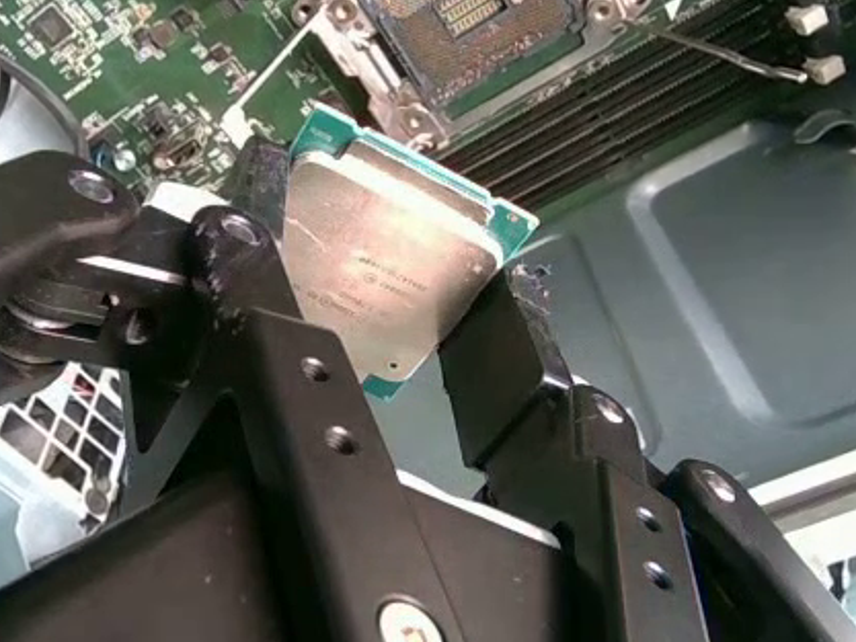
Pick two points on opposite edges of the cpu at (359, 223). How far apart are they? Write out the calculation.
True span ≈ 4.2 cm
Endpoints: (290, 163), (462, 312)
Span in pixels = √((462 - 290)² + (312 - 163)²) = 228 px
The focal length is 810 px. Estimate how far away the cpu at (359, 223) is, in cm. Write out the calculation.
Depth = focal length × true span / span in pixels = 810 × 4.2 / 228 = 14.9 cm
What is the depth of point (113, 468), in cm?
32.8
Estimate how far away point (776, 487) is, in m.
0.184
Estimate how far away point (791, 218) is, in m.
0.254
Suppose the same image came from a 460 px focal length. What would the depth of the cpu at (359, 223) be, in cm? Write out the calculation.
Depth = focal length × true span / span in pixels = 460 × 4.2 / 228 = 8.5 cm
